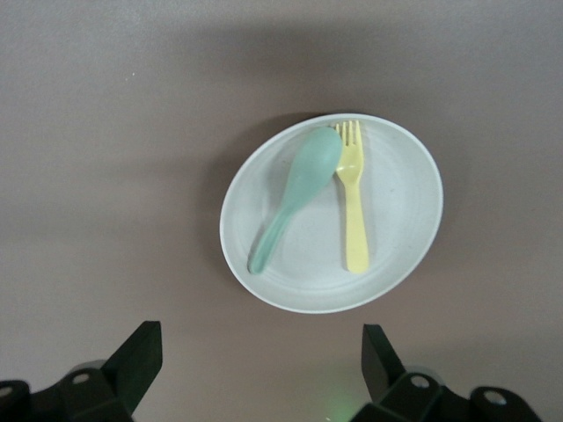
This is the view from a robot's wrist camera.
- Find the distance between the spoon near column 299, row 190 and the plate near column 399, row 202. A rough figure will do.
- 11cm
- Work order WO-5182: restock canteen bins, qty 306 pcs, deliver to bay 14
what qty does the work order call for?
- 306 pcs
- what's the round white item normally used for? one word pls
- Serving
- Which lies at a shorter distance from the camera: the spoon near column 299, row 190 or the plate near column 399, row 202?
- The spoon
- How far from the camera would you say the fork near column 354, row 212 is? A rough figure will do.
- 32cm
- Need depth of the spot at column 450, row 375 from the camera. A rough figure will do.
- 48cm
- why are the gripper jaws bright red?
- They aren't red, they're black.
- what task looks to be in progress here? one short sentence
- The gripper seems to be handling tableware, either setting it out or clearing it away.
